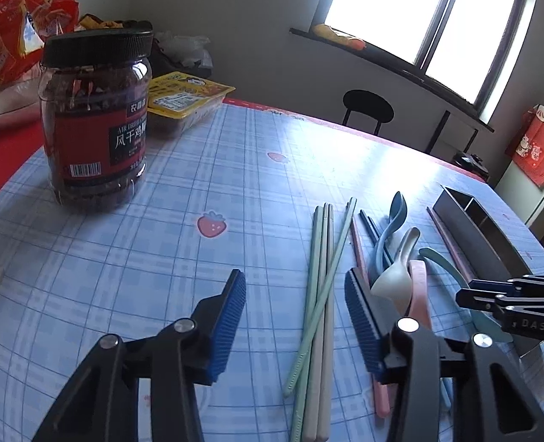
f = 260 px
Q1. Tell which is farther away: the surface at (266, 114) or the dark-lidded jar at (96, 122).
A1. surface at (266, 114)

Q2. which one closer to camera, the surface at (510, 125) or the blue checked cloth at (220, 177)?
A2. blue checked cloth at (220, 177)

Q3. If you stretched a string from the blue checked cloth at (220, 177) straight to the dark-lidded jar at (96, 122), how long would it be in mm?
A3. 144

Q4. Looking at this photo, is the surface at (98, 165) farther from the camera than the surface at (457, 41)?
A4. No.

Q5. Looking at this photo, is the surface at (407, 295) farther from the camera than the surface at (453, 211)?
A5. No.

Q6. Tell me how far into the scene the surface at (126, 186) sits, measured from the camera. (in mm)
A6. 194

Q7. Length of the straight line joining the surface at (266, 114) and the surface at (98, 165) in mm?
A7. 354

